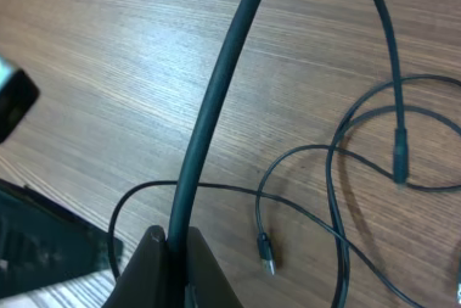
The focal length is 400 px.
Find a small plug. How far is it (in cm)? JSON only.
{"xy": [402, 136], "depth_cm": 32.0}
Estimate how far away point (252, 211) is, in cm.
36.0
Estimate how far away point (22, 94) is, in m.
0.228
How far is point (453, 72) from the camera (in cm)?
31.5
